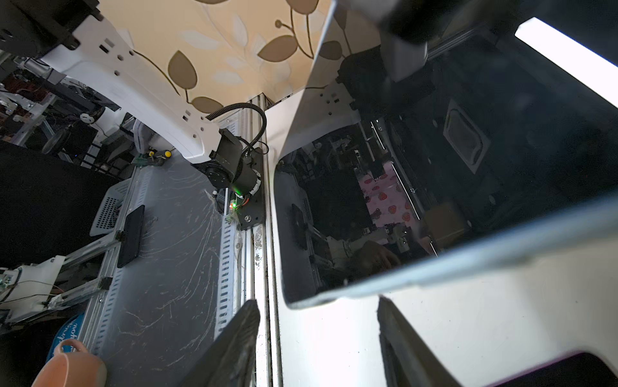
1. Is the orange cup at less than 70 centimetres from the camera? True or false?
True.
